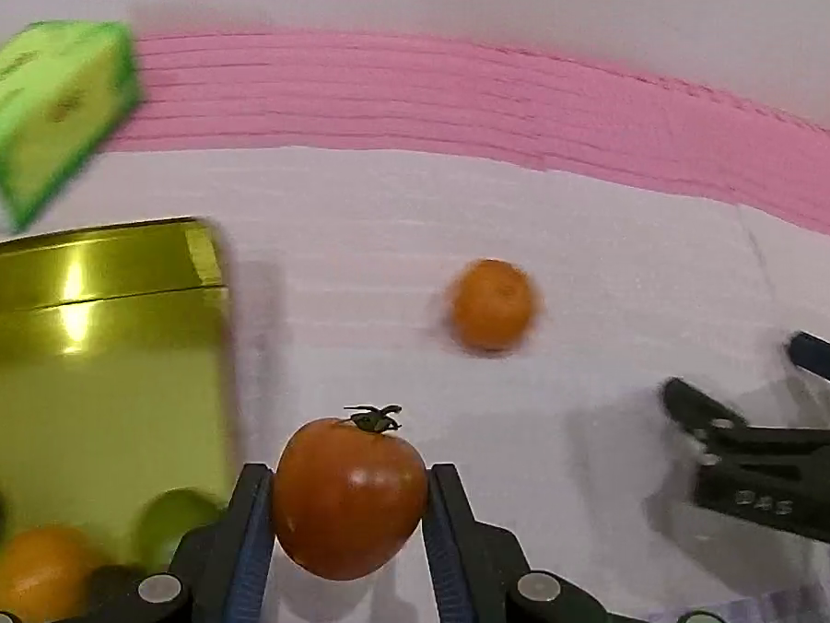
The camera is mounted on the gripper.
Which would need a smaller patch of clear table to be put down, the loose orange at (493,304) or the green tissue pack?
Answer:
the loose orange
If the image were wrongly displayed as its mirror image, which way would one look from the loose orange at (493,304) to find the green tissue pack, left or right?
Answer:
right
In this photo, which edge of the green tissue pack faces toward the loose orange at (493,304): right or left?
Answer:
right
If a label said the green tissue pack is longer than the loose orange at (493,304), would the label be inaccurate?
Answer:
no
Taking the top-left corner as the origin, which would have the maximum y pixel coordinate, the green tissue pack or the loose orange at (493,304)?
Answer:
the loose orange
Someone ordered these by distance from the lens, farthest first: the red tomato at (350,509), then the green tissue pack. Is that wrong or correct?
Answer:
wrong
